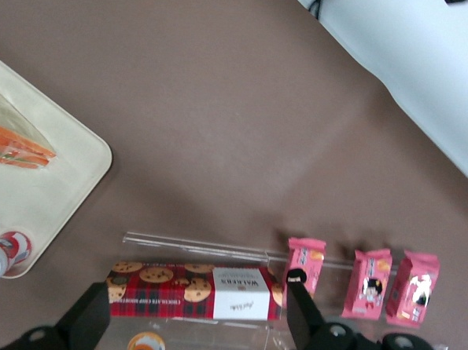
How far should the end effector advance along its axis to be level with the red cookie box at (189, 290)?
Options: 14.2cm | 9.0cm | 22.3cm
22.3cm
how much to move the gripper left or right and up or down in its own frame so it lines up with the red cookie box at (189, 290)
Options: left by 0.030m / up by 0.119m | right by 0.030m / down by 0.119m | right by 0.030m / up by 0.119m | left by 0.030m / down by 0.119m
left by 0.030m / down by 0.119m
